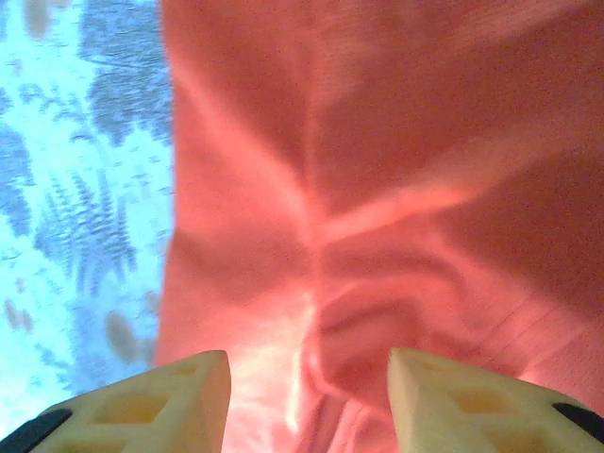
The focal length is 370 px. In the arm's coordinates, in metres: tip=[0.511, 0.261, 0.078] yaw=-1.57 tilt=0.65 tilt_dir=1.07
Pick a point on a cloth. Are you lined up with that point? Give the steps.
Cloth: at (389, 167)
Where the gripper would land if lowered vertically: (393, 299)
Gap right in the image ≈ 0.000 m
Gap up in the image ≈ 0.050 m
Image right, in the arm's axes = (cos(yaw), sin(yaw)) = (cos(-1.57), sin(-1.57)) = (0.001, -1.000)
Image up, in the arm's axes = (-sin(yaw), cos(yaw)) = (1.000, 0.001)
Move = gap right * image right + gap up * image up = 0.000 * (0.001, -1.000) + 0.050 * (1.000, 0.001) = (0.050, 0.000) m
New position = tip + move = (0.511, 0.261) + (0.050, 0.000) = (0.561, 0.261) m
Distance to move = sqrt(0.050^2 + 0.000^2) = 0.050 m
Lined up (within 0.02 m)? 0.050 >= 0.02, so no
